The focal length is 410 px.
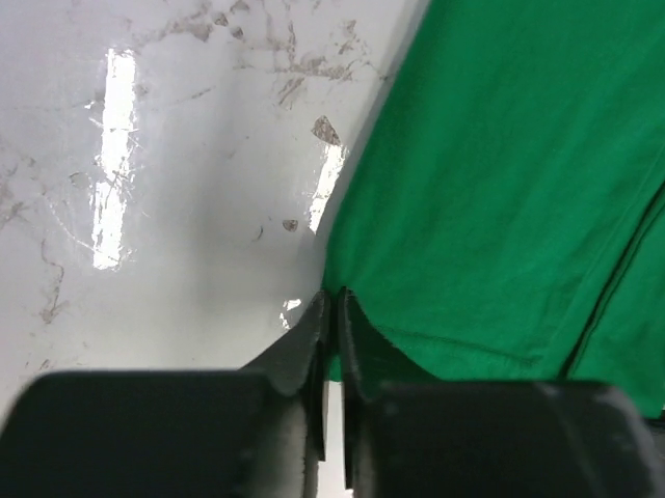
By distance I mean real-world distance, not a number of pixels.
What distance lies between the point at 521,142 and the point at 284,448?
0.144m

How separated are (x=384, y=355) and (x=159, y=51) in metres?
0.100

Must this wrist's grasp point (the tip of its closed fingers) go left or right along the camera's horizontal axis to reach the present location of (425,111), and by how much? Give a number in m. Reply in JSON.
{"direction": "right", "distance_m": 0.031}

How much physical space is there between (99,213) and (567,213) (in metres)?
0.175

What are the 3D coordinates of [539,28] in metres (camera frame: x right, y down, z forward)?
(0.068, -0.076, 0.137)

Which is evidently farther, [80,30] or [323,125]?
[323,125]

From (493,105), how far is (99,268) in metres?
0.144

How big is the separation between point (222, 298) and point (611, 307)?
18.7 centimetres

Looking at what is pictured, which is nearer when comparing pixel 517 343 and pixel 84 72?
pixel 84 72

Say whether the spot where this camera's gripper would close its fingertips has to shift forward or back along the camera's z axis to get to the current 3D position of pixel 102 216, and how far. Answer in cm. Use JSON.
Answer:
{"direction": "back", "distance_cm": 2.7}

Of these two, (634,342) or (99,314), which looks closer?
(99,314)

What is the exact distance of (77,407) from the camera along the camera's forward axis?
3.2 centimetres

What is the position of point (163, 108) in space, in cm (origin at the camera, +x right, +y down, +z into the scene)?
(-5.0, -4.1, 11.6)

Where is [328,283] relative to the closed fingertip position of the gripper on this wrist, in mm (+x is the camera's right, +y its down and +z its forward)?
(-2, -6, 4)

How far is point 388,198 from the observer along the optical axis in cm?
14.5

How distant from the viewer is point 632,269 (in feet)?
0.638

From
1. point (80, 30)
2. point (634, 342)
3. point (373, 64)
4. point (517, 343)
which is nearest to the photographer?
point (80, 30)

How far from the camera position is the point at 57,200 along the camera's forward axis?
11.8cm

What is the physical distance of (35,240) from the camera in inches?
4.72

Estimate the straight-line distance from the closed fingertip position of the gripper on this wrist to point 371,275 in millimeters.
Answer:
18

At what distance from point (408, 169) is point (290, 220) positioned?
4.5cm

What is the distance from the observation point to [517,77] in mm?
142

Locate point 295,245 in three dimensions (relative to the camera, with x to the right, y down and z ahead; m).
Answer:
(-0.015, -0.002, 0.145)

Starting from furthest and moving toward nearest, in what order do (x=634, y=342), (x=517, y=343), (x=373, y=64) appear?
(x=634, y=342) → (x=517, y=343) → (x=373, y=64)

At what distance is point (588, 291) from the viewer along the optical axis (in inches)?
7.54

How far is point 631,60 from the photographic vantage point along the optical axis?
0.150 metres

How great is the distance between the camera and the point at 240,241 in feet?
0.455
